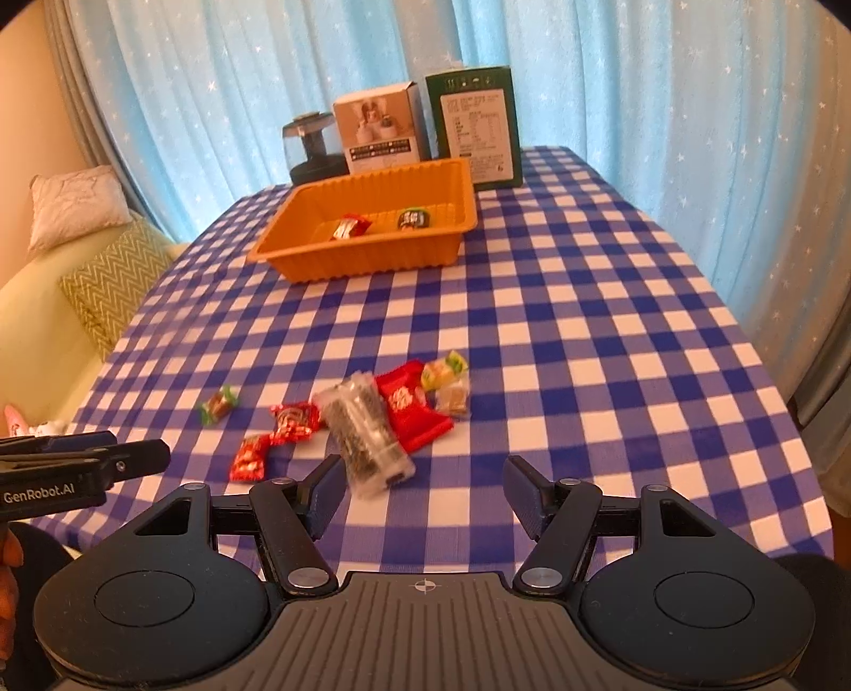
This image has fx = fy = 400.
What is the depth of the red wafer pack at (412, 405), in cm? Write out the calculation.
True size ~ 6.4 cm
Edge pixels: (394, 369), (431, 442)
Apparent size = sqrt((431 - 394)**2 + (442 - 369)**2) = 82 px
Distance from the camera = focal length * true size / apparent size = 400 * 6.4 / 82 = 31.2 cm
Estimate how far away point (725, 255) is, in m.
0.784
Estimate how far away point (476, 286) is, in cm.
41.7
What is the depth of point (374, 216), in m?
0.575
